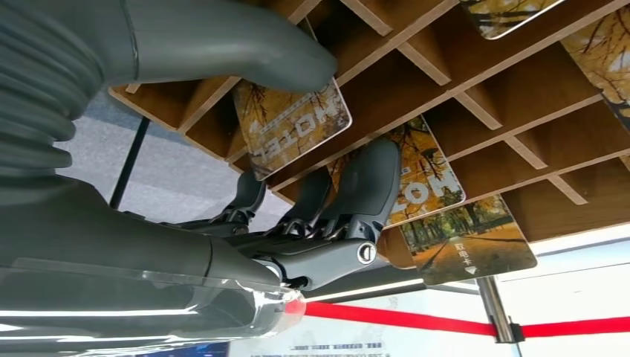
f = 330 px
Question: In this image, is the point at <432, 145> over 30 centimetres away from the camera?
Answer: no

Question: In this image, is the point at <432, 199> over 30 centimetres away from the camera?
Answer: no

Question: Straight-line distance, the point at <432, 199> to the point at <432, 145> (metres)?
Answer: 0.026

